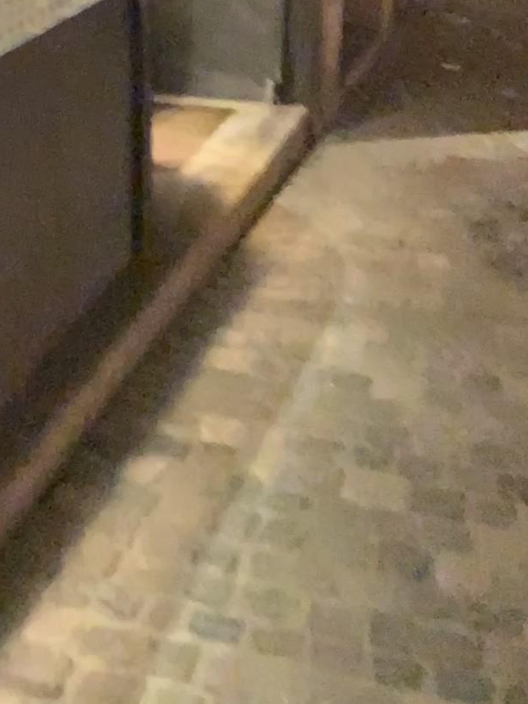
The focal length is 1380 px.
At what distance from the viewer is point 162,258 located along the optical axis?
3.53 m

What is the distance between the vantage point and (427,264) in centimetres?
381

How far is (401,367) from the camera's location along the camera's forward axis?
10.5 ft

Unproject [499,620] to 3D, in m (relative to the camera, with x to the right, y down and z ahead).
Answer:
(0.38, 0.43, 2.36)

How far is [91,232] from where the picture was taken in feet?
10.3

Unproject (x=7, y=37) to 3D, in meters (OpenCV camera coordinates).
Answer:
(-0.56, -0.68, 2.92)

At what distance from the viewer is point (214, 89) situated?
4750 mm

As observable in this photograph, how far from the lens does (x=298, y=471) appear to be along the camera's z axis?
2741 mm

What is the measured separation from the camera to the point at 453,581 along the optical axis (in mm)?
2449

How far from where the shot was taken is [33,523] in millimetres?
2479

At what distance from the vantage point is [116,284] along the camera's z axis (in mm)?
3298

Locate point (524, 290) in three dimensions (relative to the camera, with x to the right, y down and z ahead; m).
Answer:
(0.68, -0.17, 3.69)
